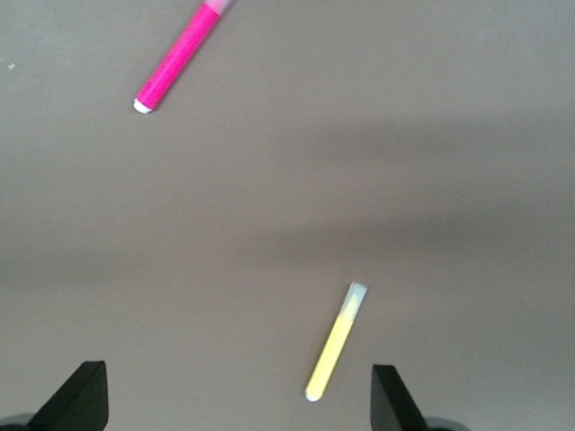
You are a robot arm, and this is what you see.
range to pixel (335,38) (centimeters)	36.1
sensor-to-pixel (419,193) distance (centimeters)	40.5
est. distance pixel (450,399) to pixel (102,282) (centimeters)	37.1
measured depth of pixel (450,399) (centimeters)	47.5
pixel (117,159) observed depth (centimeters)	37.9
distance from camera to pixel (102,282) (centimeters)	41.2
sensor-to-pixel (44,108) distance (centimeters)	36.3
